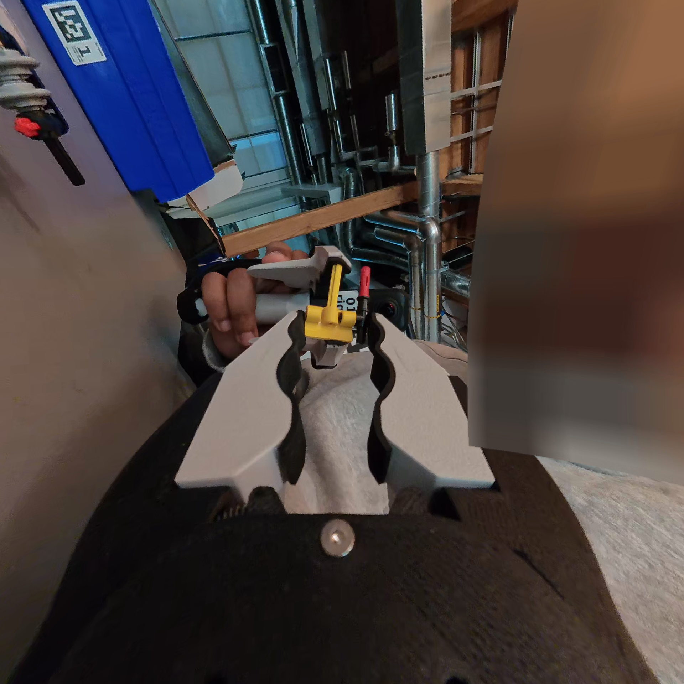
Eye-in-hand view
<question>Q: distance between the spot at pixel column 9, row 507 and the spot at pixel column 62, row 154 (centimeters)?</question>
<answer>12.3 cm</answer>
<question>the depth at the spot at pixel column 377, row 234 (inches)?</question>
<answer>132.6 in</answer>
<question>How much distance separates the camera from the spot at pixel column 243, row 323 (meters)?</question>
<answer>0.238 m</answer>
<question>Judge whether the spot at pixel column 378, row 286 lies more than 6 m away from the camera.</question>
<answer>nope</answer>
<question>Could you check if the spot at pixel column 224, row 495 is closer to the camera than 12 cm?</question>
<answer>yep</answer>
